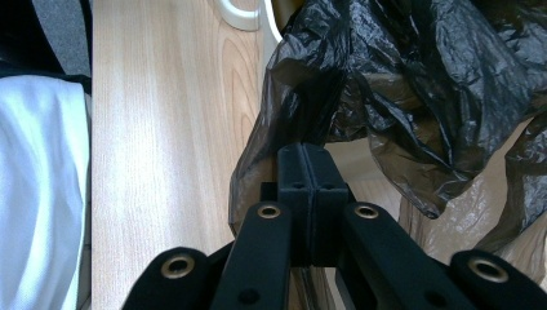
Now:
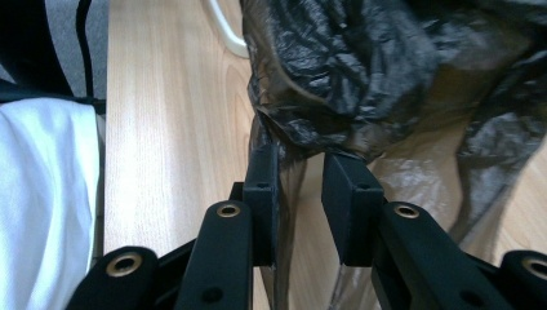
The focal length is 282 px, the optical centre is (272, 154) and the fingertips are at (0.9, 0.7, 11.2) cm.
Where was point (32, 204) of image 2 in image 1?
[17, 190]
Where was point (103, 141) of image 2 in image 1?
[91, 121]
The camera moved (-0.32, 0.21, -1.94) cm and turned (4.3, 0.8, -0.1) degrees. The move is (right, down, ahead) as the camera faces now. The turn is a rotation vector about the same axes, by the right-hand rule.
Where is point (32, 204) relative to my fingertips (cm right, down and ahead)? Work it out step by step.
Match in image 1: (17, 190)
Lens distortion: small
With the camera's turn undone = (17, 190) rotated by (-4.3, -0.8, 0.1) degrees = (6, 212)
Disparity in x = 6 - 32 = -26 px
Pixels from centre = 6 - 272 = -266 px
Depth = (focal length * move right - pixels from centre * move ahead) / disparity = (282 * (-0.32) - (-266) * (-1.94)) / (-26) = (-90.24 - 516.04) / (-26) = -606.28 / (-26) = 23.3 cm
Right of the camera: about -20.1 cm
Down from the camera: about 4.2 cm
From the fingertips = (right, down, depth) - fingertips = (-20.1, 4.2, 23.3) - (0.9, 0.7, 11.2) = (-21.0, 3.5, 12.1) cm
Would closing now pinch that exact spot? no
